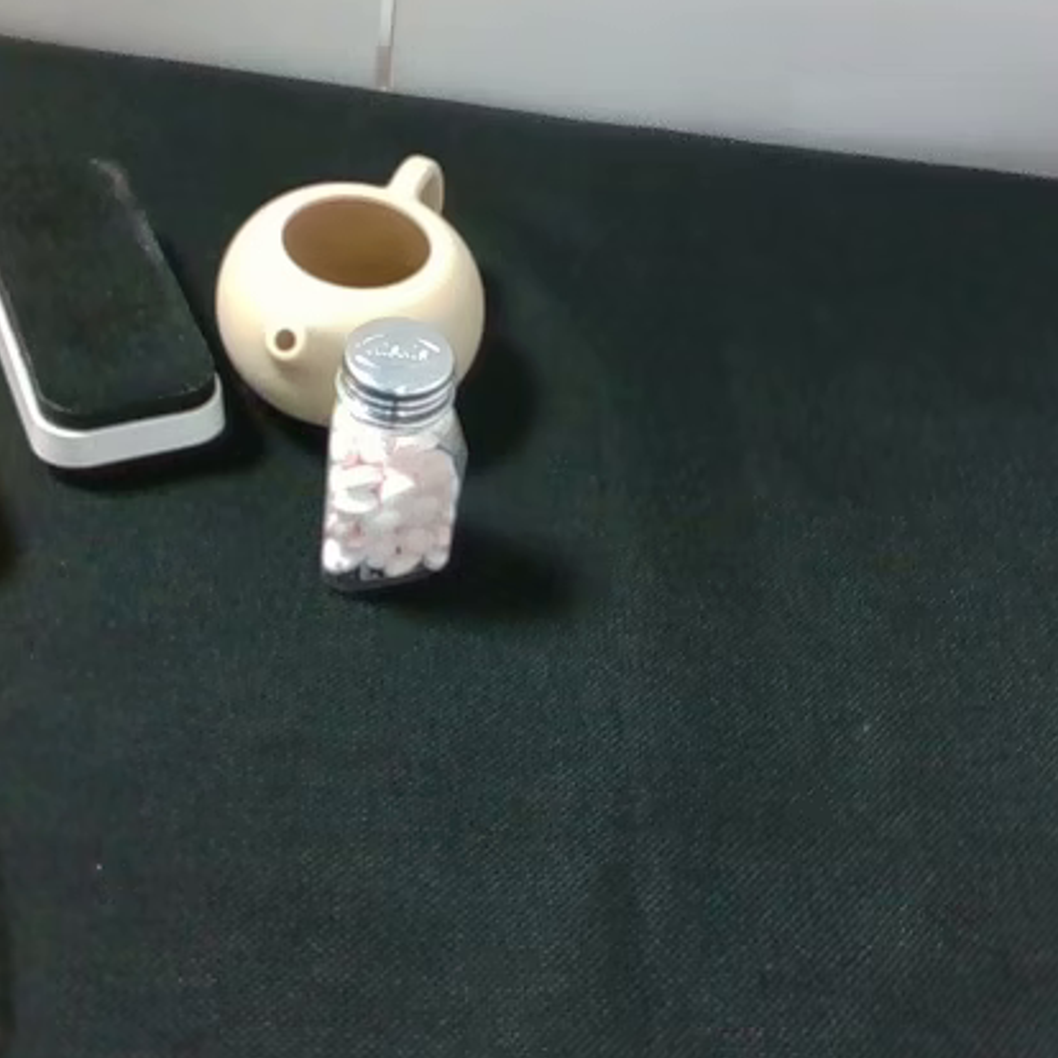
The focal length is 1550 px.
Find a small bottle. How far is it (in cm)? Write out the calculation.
Pixel: (397, 451)
Opposite edges: (328, 451), (463, 460)
Size in pixels = sqrt((463 - 328)**2 + (460 - 451)**2) = 135 px
Physical size ~ 3.9 cm
Depth = focal length * physical size / size in pixels = 1550 * 3.9 / 135 = 44.8 cm
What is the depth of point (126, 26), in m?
0.649
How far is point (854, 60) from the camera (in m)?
0.673
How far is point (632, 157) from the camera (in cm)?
65.5
